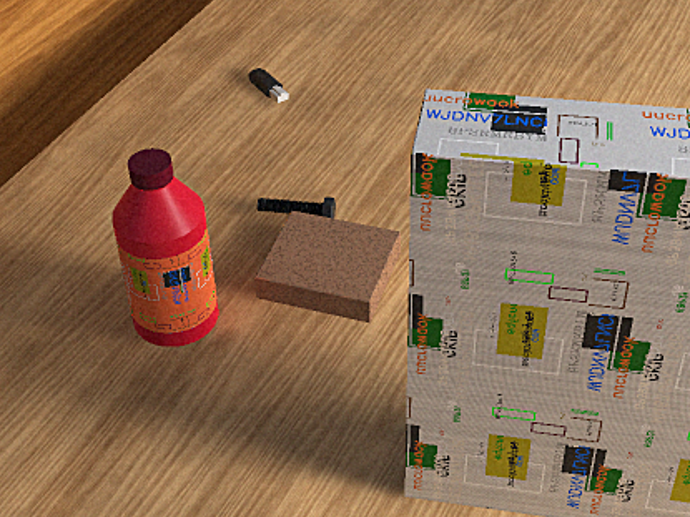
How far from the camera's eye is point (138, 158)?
0.784 m

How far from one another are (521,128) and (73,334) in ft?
1.414

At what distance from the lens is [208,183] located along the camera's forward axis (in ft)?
3.282

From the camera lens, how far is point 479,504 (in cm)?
74.5

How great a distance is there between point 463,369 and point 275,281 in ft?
0.811

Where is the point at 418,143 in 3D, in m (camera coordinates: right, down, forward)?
(0.036, -0.057, 0.571)

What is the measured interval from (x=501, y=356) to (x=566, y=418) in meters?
0.060

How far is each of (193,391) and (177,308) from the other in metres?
0.061

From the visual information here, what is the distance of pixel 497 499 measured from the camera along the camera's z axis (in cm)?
73.9

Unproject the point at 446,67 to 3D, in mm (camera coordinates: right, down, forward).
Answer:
(98, -185, 1124)

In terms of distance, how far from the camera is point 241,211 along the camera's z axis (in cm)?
97.1

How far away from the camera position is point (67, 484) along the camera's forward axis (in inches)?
30.22

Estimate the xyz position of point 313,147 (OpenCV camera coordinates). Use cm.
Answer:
(-2.8, -10.0, 103.5)

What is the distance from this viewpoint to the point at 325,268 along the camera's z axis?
0.884 meters

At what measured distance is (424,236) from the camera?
1.970ft

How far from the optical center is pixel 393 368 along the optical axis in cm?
83.8
